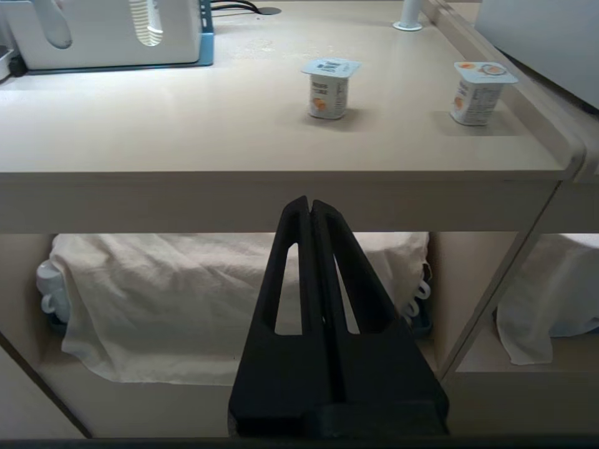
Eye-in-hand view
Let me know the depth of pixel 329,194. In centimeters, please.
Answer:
Around 47.4 centimeters
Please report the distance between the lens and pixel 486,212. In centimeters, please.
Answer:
Around 51.1 centimeters
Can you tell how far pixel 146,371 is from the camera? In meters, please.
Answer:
Around 0.791 meters
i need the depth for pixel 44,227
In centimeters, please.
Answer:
Around 48.9 centimeters
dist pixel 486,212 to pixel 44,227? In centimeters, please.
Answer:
Around 54.7 centimeters
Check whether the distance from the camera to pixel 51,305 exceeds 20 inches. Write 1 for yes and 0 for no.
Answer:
1
